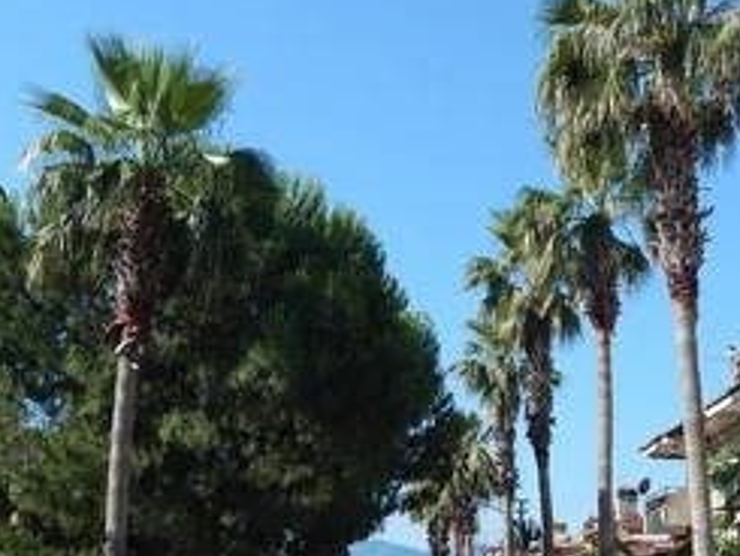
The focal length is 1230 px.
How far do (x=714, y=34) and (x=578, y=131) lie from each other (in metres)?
2.25

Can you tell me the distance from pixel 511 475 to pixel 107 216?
81.1 feet

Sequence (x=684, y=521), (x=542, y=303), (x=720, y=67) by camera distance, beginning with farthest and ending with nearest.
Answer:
(x=684, y=521) → (x=542, y=303) → (x=720, y=67)

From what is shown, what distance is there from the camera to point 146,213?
59.5 ft

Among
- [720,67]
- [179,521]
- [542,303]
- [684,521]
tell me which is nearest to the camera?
[720,67]

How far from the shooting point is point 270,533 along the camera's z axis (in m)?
22.1

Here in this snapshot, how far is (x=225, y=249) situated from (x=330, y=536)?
13.5m

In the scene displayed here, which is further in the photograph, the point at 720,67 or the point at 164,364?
the point at 164,364

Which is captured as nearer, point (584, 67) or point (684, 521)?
point (584, 67)

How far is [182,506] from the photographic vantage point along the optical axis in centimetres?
2008

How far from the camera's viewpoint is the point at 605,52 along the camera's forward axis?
17489 millimetres

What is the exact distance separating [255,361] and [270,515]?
112 inches

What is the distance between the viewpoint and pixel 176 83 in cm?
1807

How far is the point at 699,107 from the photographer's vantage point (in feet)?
56.9

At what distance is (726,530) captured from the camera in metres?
36.9

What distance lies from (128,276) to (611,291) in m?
12.4

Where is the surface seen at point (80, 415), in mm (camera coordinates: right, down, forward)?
(-4838, 2328, 20888)

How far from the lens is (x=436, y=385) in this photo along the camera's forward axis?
25415 mm

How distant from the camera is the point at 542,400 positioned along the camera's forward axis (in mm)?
33353

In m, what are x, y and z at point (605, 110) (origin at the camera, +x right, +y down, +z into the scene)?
(3.31, -2.33, 17.38)

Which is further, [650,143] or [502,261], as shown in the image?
[502,261]

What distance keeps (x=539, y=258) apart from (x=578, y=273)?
926mm

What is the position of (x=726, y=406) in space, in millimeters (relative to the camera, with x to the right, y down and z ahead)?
(10882, 3883, 36628)
